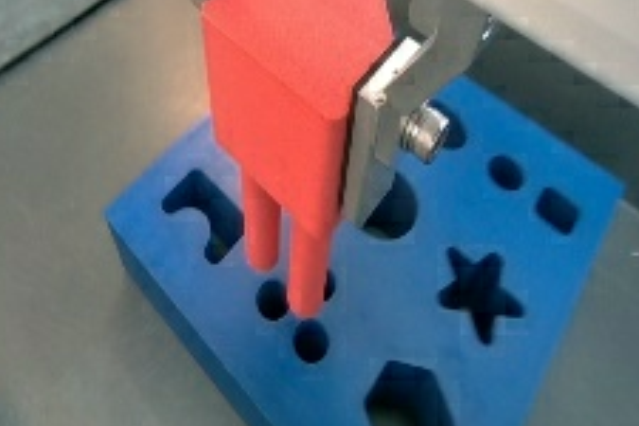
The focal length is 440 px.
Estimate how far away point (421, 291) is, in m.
0.24
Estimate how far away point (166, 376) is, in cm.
27.5
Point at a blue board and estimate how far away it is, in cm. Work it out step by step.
Position in the image: (399, 413)
Edge pixels: (245, 415), (577, 153)
Apparent size = √((577 - 245)² + (415 - 153)²) = 423 px
Real size ≈ 24.6 cm
Distance = focal length · real size / apparent size = 440 · 24.6 / 423 = 25.6 cm
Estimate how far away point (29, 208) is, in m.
0.33
